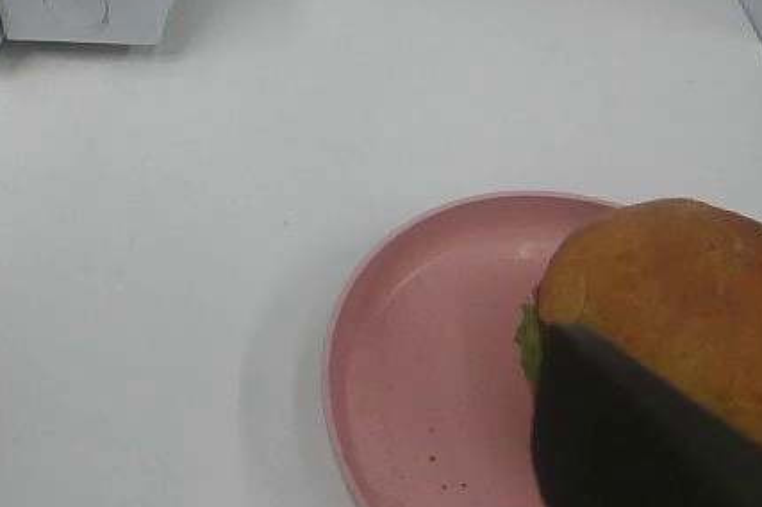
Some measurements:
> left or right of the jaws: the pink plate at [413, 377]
right
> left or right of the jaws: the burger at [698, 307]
right
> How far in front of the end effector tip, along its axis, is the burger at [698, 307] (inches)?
approx. 6.0 in
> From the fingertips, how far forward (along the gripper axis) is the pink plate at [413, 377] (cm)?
approx. 21.8 cm
